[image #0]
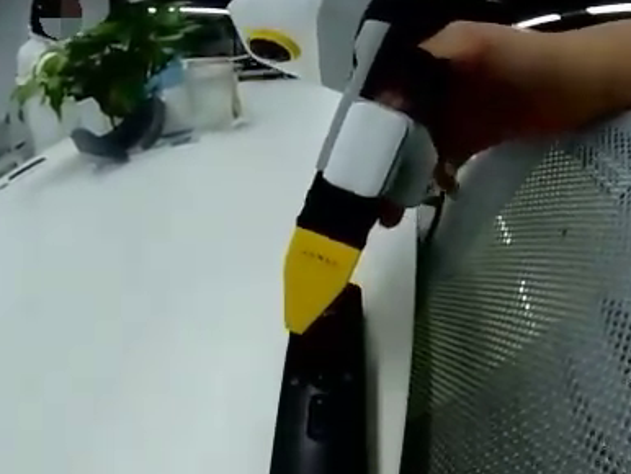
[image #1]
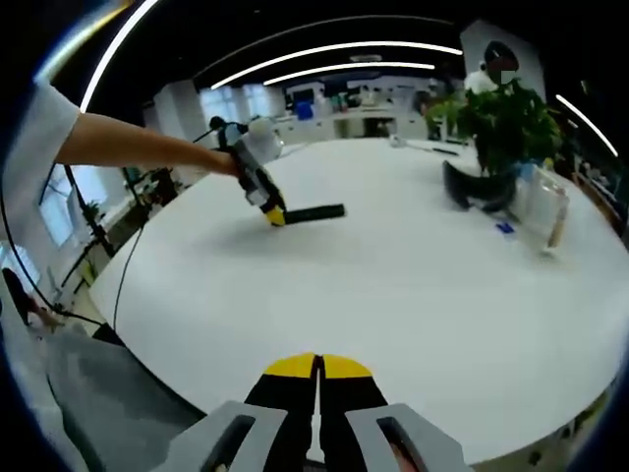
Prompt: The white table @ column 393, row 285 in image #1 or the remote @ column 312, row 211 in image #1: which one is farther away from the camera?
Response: the remote

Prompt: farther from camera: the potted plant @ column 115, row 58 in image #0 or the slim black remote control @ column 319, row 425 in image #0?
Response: the potted plant

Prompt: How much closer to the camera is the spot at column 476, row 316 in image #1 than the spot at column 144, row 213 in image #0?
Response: 133 millimetres

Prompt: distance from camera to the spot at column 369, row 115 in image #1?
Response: about 2028 millimetres

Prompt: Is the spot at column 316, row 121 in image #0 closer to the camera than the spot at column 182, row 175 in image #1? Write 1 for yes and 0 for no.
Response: 1

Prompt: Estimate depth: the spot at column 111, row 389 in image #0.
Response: about 149 millimetres

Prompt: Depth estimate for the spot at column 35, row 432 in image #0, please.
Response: about 120 millimetres

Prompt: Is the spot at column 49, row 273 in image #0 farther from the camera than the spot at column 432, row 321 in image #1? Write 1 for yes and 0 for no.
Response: 1

